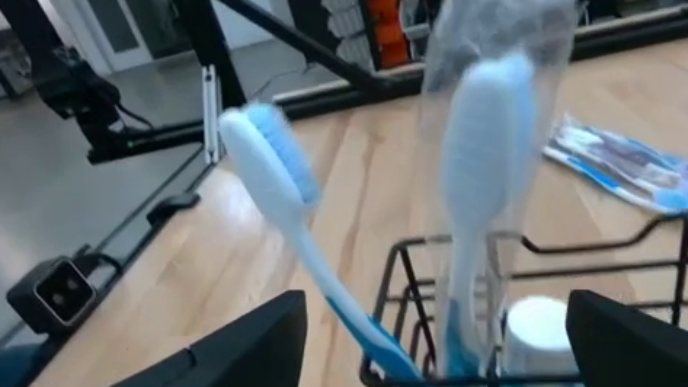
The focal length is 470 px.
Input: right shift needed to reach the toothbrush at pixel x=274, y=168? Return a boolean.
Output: false
